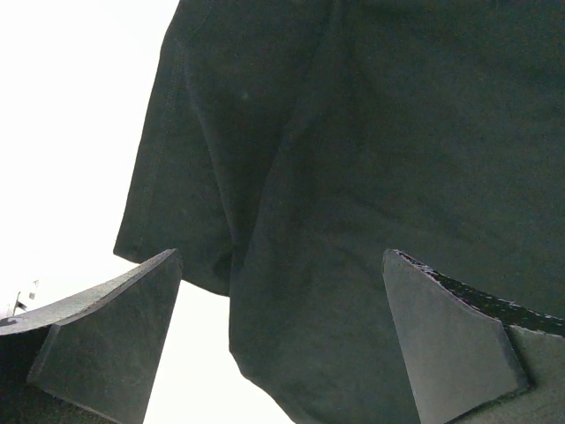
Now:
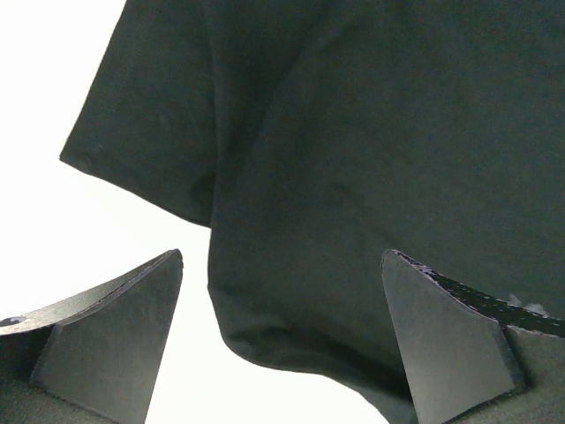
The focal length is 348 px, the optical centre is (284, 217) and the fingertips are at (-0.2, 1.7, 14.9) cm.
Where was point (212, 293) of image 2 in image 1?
[235, 356]
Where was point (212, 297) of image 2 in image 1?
[235, 358]
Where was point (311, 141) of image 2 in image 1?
[306, 214]
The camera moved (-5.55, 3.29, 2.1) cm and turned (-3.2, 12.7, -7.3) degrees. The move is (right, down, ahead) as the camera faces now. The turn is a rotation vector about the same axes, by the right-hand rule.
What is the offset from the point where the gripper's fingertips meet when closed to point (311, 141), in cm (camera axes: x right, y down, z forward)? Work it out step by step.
Match in image 1: (306, 214)
Lens distortion: small
Without the rotation = (306, 214) rotated by (3.2, -12.7, 7.3) degrees = (230, 192)
Disparity in x = 230 - 311 = -81 px
Pixels from centre = 230 - 284 = -54 px
Depth = (focal length * move right - pixels from centre * move ahead) / disparity = (348 * (-5.55) - (-54) * 2.1) / (-81) = (-1931.4 - (-113.4)) / (-81) = -1818 / (-81) = 22.4 cm
Right of the camera = (x - centre x) * depth / focal length = (311 - 284) * 22.4 / 348 = 1.7 cm
Down from the camera = (y - centre y) * depth / focal length = (141 - 217) * 22.4 / 348 = -4.9 cm
Offset = (right, down, depth) - fingertips = (1.7, -4.9, 22.4) - (-0.2, 1.7, 14.9) = (1.9, -6.6, 7.5) cm
Is that point where the fingertips would close? no
